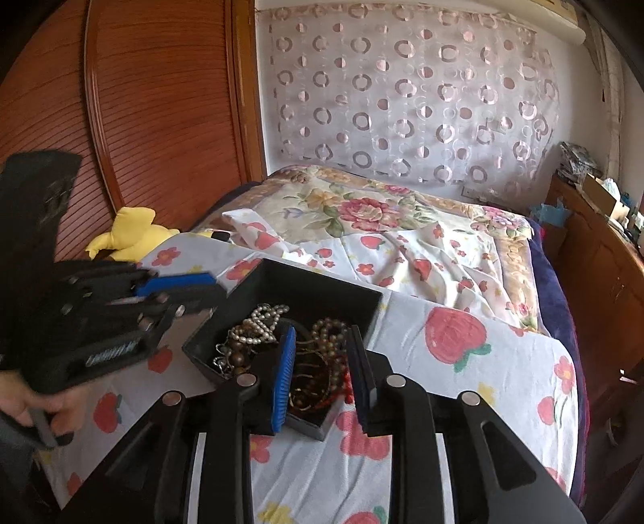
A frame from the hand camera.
[request] Depth check: which is nearer the camera, the yellow plush toy at (129, 233) or the black open box at (318, 288)?
1: the black open box
2: the yellow plush toy
[reply] 1
[request] which is nearer, the wooden wardrobe doors at (161, 100) or the spot at (268, 472)
1: the wooden wardrobe doors at (161, 100)
2: the spot at (268, 472)
[reply] 2
[request] Check the photo: how much farther is the spot at (270, 163) than the spot at (378, 429)?
1: 2101 mm
2: 6907 mm
3: 3810 mm
[reply] 1
[request] What is the distance between the camera and the spot at (297, 105)?
1: 454 mm
2: 884 mm
3: 1720 mm
4: 3347 mm
[reply] 3
